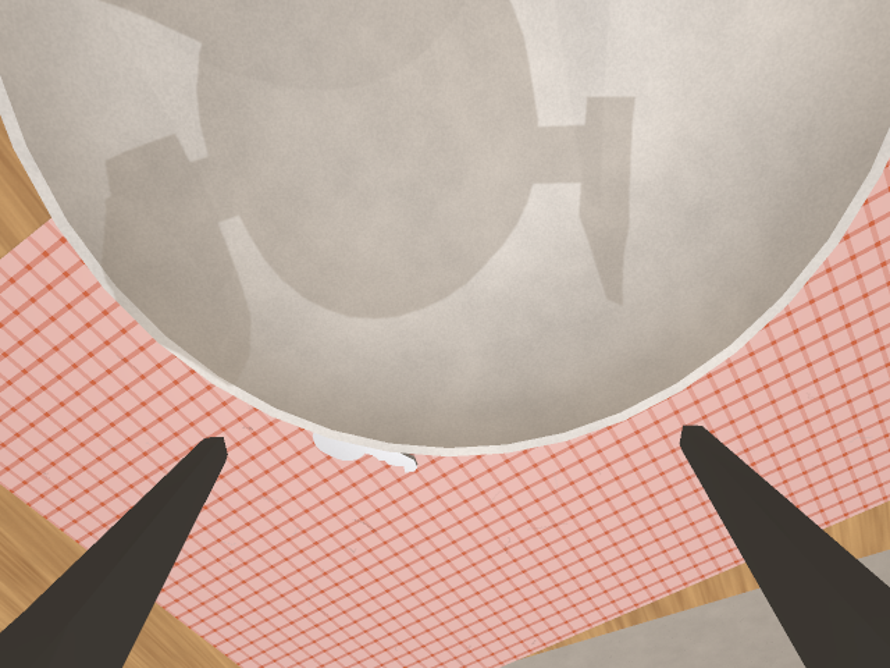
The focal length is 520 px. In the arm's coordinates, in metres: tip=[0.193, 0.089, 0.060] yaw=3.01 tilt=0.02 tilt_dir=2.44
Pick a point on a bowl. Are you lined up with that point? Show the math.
Bowl: at (449, 192)
Where the gripper would land: (446, 340)
Offset right in the picture ≈ 0.003 m
Offset up in the picture ≈ 0.044 m
Picture right, in the arm's axes = (cos(yaw), sin(yaw)) = (cos(3.01), sin(3.01)) = (-0.991, 0.131)
Picture up, in the arm's axes = (-sin(yaw), cos(yaw)) = (-0.131, -0.991)
Move = offset right × picture right + offset up × picture up = 0.003 × (-0.991, 0.131) + 0.044 × (-0.131, -0.991) = (-0.009, -0.043) m
Goal = tip + move = (0.193, 0.089) + (-0.009, -0.043) = (0.184, 0.046) m
Length of the move = √((-0.009)² + (-0.043)²) = 0.044 m
Lined up (within 0.02 m)? 0.044 ≥ 0.02, so no
